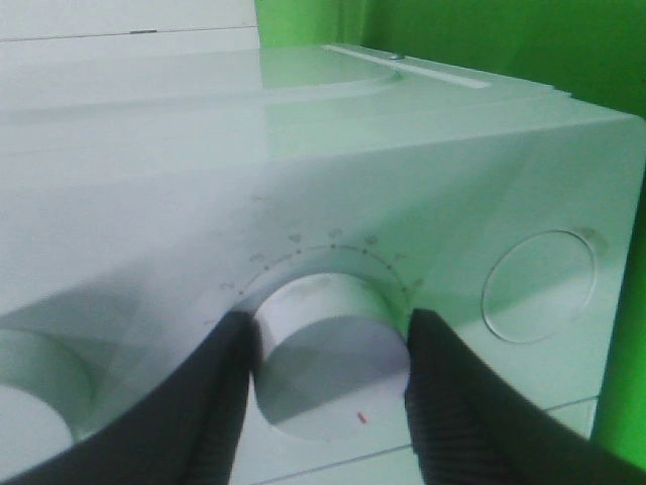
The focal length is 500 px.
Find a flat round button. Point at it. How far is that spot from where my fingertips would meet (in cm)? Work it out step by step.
Where the fingertips would meet: pixel (325, 355), depth ≈ 12.0 cm
Flat round button: pixel (540, 288), depth ≈ 13.2 cm
Ahead = object depth − fingertip depth = 13.2 − 12.0 = 1.2 cm
Right of the fingertips ≈ 5.6 cm
Down from the fingertips ≈ -1.5 cm
Straight-line distance = √(ahead² + right² + down²) = √(1.2² + 5.6² + (-1.5)²) = 5.9 cm
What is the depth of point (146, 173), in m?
0.100
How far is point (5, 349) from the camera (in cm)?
10.2
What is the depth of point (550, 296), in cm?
13.4
